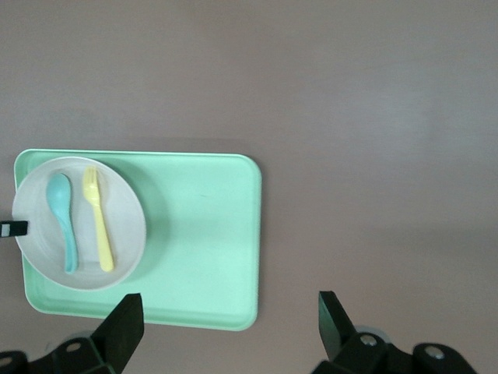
Question: In which direction and by how much should the end effector translate sideways to align with the tray at (201, 234)? [meters] Roughly is fine. Use signs: + is right.
Answer: -0.06

Question: If you want to line up with the plate at (120, 210), is it a left or a right move?
Answer: left

Question: how far till the fingertips are even with the plate at (120, 210)
[meters] Roughly is fine.
Answer: 0.29

Question: how much further does the gripper need to advance to be level with the tray at (201, 234)
[meters] Roughly is fine.
Answer: 0.28

